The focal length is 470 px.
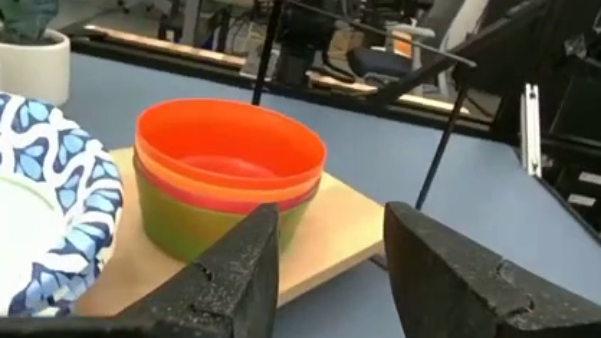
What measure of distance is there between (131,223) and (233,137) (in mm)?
99

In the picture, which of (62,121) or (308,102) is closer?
(62,121)

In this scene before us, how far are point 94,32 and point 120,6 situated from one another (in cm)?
288.2

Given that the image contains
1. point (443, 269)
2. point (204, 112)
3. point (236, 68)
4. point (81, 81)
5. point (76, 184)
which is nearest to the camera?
point (443, 269)

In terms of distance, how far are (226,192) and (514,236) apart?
0.370m

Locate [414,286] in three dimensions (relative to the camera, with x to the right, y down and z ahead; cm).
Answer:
(2.1, 2.2, 8.8)

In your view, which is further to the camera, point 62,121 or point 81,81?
point 81,81

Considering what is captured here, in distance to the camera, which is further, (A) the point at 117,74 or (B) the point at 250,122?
(A) the point at 117,74

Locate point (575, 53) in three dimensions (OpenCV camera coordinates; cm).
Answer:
(44.8, -18.8, 75.5)

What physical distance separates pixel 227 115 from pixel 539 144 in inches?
24.14

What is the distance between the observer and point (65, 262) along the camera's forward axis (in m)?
0.167

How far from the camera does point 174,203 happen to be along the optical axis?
0.258 meters

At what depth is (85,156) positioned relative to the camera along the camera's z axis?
242 mm

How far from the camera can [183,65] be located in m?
0.755

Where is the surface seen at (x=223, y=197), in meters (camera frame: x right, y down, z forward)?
(-0.042, 0.015, 0.253)

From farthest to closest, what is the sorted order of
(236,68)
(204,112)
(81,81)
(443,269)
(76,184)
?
1. (236,68)
2. (81,81)
3. (204,112)
4. (76,184)
5. (443,269)

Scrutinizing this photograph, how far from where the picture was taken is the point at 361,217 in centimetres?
37.9

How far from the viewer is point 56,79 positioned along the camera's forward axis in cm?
51.8

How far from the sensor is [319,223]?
359 mm

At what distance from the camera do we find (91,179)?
0.230 m

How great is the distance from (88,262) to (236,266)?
12.4cm

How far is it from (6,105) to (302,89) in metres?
0.542

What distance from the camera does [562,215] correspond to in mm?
593
